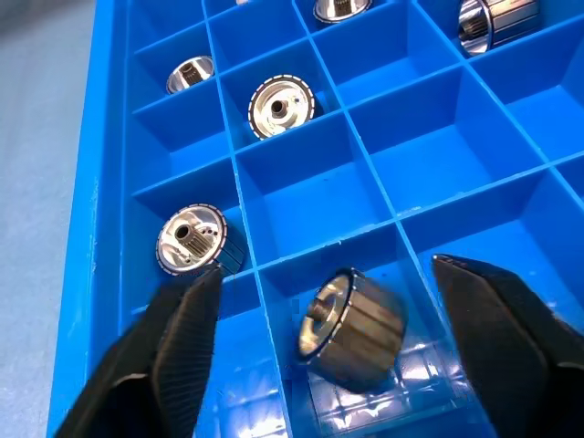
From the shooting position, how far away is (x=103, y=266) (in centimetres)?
12.5

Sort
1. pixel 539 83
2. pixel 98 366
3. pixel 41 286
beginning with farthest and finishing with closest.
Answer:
pixel 41 286 > pixel 539 83 > pixel 98 366

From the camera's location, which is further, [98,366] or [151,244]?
[151,244]

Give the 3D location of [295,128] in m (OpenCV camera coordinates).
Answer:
(0.001, -0.039, 0.151)

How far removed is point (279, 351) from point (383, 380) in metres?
0.042

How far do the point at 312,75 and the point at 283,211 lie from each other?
74 millimetres

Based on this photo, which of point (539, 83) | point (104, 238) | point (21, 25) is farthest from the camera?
point (21, 25)

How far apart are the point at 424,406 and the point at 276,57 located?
164mm

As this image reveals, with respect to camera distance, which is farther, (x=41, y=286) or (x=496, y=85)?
(x=41, y=286)

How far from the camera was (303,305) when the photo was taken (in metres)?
0.147

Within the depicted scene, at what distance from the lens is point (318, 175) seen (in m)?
0.176

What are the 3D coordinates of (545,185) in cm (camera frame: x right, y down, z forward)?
(8.4, -1.2, 11.8)

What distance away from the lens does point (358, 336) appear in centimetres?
11.3

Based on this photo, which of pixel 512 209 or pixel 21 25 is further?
pixel 21 25

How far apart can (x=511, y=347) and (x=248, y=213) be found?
96 millimetres

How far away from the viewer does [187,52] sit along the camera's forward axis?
212 millimetres

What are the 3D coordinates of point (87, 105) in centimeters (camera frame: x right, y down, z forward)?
(-9.5, -5.4, 16.5)

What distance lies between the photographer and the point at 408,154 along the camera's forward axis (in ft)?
0.552

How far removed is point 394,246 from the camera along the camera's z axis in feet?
0.441

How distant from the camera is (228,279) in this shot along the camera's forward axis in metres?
0.127

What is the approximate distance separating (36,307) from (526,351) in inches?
9.08

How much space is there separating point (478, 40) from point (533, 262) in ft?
0.363

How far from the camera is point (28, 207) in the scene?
239 millimetres
